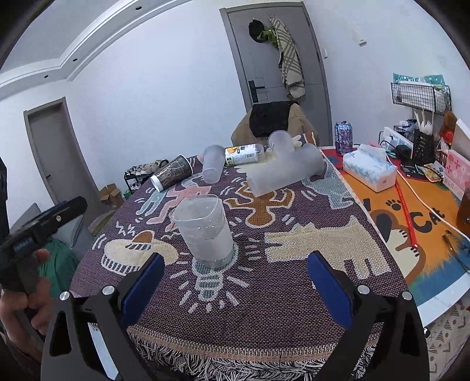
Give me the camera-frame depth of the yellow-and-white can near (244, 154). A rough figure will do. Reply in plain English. In this image, the depth of the yellow-and-white can near (244, 154) is roughly 59 cm.
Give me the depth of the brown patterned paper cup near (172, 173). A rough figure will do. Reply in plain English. In this image, the depth of the brown patterned paper cup near (172, 173) is roughly 58 cm.
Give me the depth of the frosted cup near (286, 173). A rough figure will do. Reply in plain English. In this image, the depth of the frosted cup near (286, 173) is roughly 40 cm.
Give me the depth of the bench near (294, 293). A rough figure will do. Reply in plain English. In this image, the depth of the bench near (294, 293) is roughly 21 cm.
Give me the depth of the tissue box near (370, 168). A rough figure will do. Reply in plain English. In this image, the depth of the tissue box near (370, 168) is roughly 33 cm.
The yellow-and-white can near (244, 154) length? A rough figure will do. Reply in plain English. The longest visible dimension of the yellow-and-white can near (244, 154) is 13 cm.
